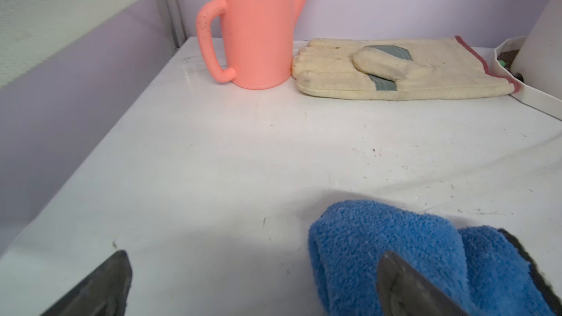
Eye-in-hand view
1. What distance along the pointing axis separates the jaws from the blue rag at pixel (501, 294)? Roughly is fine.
Approx. 2 cm.
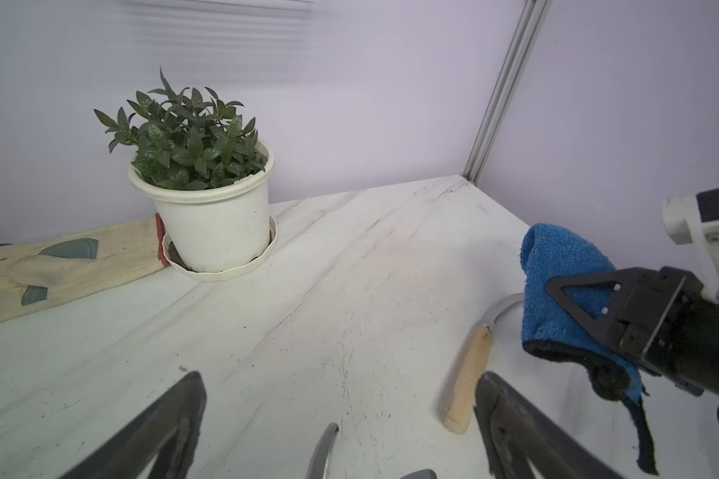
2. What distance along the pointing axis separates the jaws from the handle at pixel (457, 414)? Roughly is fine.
Approx. 10 cm.
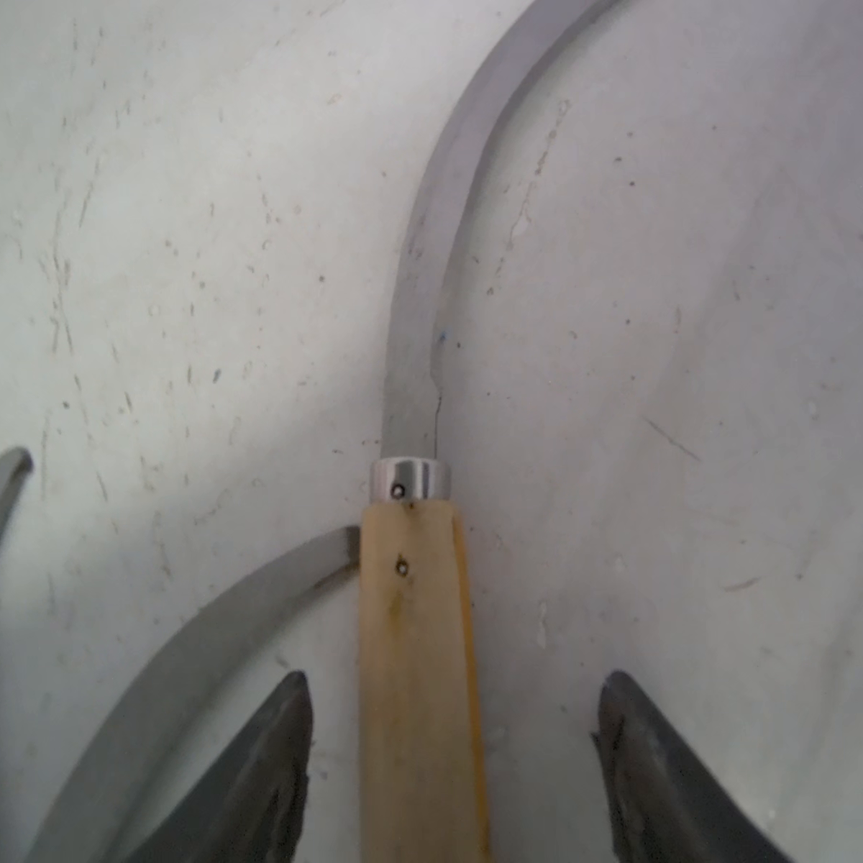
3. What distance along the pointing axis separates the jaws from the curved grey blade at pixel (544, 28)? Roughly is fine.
Approx. 10 cm.
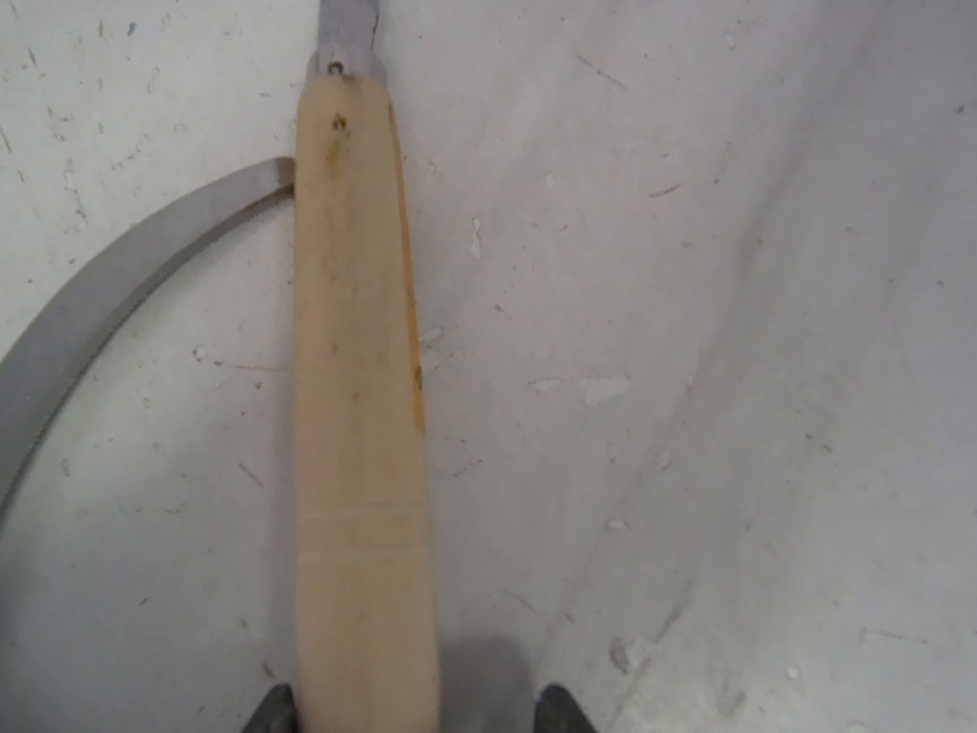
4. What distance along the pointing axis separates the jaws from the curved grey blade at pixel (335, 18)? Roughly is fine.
Approx. 9 cm.
